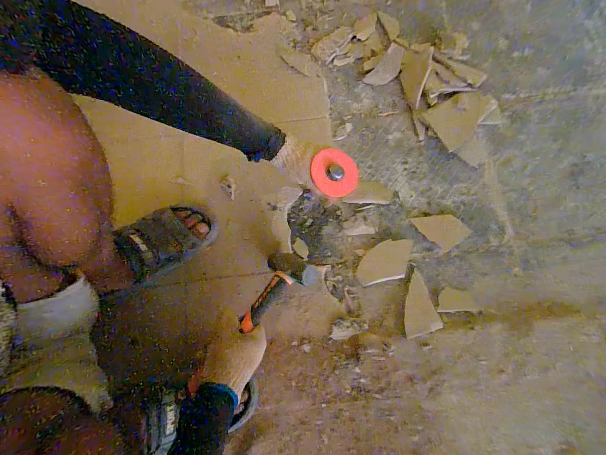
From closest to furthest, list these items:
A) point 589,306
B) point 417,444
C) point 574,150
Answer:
point 417,444 < point 589,306 < point 574,150

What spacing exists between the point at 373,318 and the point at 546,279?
0.34 meters

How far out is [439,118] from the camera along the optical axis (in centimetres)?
57.8

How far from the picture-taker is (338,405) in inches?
18.41

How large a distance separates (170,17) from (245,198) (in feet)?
1.59

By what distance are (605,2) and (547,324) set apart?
2.613 feet

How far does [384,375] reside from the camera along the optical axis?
1.557 feet

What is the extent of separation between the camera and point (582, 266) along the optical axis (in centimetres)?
51.9

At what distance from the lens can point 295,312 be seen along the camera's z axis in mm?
514

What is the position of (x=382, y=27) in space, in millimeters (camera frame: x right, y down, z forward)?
(184, -465, 642)

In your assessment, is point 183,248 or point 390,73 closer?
point 183,248

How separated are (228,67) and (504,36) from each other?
25.23 inches

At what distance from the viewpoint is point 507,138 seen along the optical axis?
0.59 metres

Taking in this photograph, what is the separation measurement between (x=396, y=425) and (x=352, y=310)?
199mm

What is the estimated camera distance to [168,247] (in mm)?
492

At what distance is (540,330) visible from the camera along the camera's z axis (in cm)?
48.3

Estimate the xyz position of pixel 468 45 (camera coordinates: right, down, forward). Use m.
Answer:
(0.373, -0.412, 0.620)

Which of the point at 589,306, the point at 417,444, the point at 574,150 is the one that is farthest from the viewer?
the point at 574,150

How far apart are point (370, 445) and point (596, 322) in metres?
0.46

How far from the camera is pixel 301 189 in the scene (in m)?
0.57

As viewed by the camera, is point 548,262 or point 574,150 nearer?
point 548,262

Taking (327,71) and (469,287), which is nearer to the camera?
(469,287)

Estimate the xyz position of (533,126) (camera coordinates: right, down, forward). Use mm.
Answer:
(506, -221, 597)
